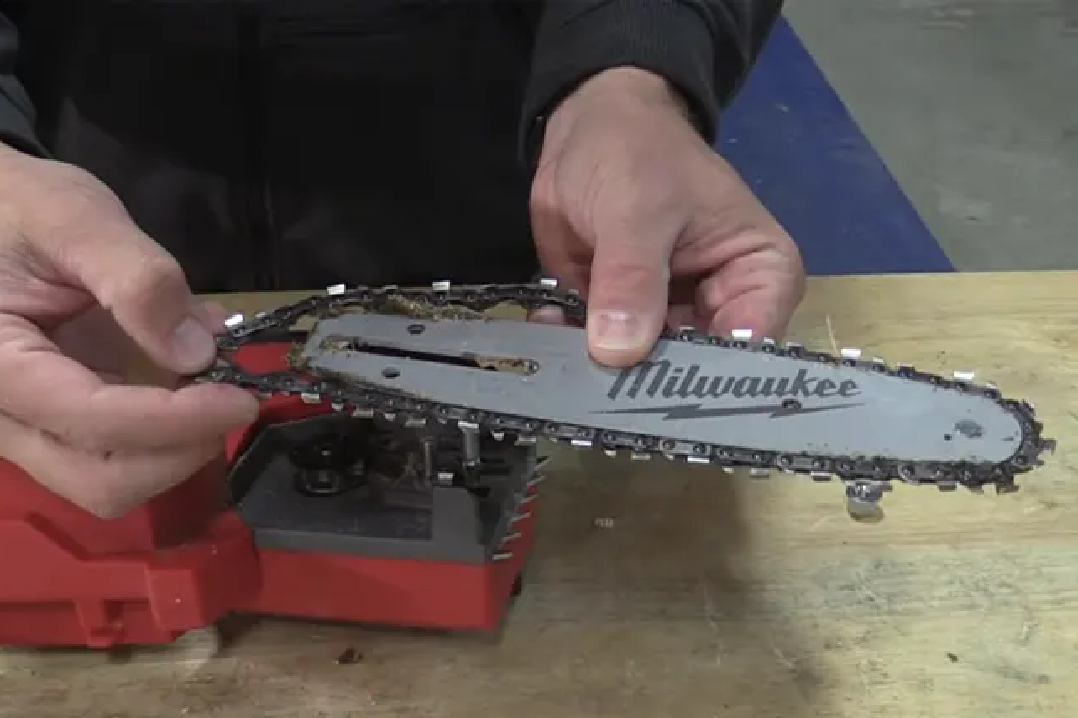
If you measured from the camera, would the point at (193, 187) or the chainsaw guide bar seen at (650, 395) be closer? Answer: chainsaw guide bar seen at (650, 395)
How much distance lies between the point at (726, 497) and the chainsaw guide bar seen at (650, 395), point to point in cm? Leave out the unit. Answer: 15
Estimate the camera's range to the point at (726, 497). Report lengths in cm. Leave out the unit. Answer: 74
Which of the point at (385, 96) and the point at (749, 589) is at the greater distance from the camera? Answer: point at (385, 96)
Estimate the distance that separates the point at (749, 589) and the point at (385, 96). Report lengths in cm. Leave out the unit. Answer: 27
